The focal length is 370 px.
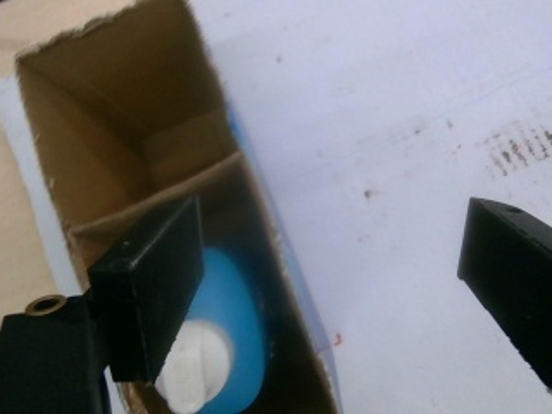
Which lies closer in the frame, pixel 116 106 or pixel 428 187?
pixel 116 106

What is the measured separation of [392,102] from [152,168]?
233mm

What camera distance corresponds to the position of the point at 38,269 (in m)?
0.364

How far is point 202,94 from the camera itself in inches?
12.27

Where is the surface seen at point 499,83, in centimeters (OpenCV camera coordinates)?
(21.3, -11.8, 34.4)

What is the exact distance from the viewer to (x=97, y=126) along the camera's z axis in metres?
0.270

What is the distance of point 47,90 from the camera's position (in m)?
0.220

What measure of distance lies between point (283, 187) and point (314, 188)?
0.095 ft

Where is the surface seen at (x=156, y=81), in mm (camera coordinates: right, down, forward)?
(-86, -90, 271)

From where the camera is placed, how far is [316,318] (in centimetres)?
33.4

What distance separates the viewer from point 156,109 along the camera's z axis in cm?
31.1

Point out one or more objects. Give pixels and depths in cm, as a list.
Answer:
- bottle (226, 328): 16.5 cm
- box (118, 130): 30.8 cm

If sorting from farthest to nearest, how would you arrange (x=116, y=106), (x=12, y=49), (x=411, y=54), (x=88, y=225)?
1. (x=12, y=49)
2. (x=411, y=54)
3. (x=116, y=106)
4. (x=88, y=225)

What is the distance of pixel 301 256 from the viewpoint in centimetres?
34.4

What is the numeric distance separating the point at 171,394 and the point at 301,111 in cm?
27.6

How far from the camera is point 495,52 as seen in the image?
0.347 metres

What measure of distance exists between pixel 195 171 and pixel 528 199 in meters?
0.309

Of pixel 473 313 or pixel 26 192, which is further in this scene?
pixel 26 192
